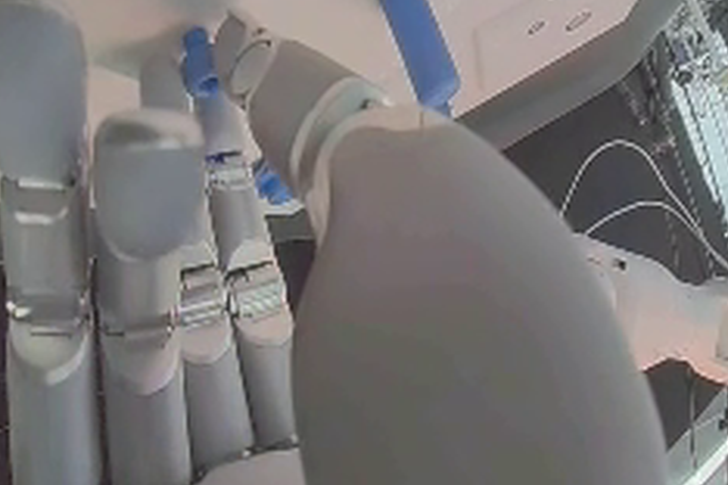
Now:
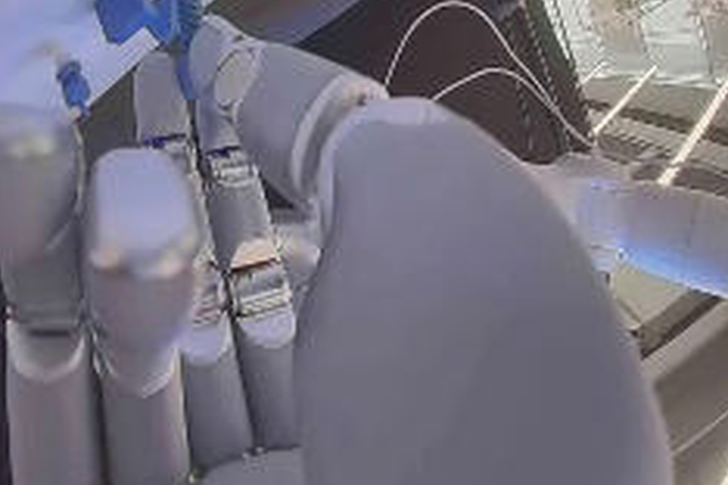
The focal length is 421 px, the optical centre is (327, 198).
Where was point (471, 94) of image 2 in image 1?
[624, 223]
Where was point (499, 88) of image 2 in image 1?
[650, 218]
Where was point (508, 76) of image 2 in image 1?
[659, 206]
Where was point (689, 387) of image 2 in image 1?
out of view
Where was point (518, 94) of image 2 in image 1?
[666, 223]
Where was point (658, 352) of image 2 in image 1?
out of view
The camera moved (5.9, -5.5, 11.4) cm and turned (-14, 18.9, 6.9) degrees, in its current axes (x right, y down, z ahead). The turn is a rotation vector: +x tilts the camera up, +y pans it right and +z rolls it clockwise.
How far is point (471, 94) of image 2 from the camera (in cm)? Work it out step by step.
Match in image 1: (624, 223)
Lens distortion: too large to triangulate
Depth by eye ~ 67.2 cm
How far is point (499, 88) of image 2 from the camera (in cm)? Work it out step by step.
Match in image 1: (650, 218)
Lens distortion: too large to triangulate
Depth by eye ~ 67.2 cm
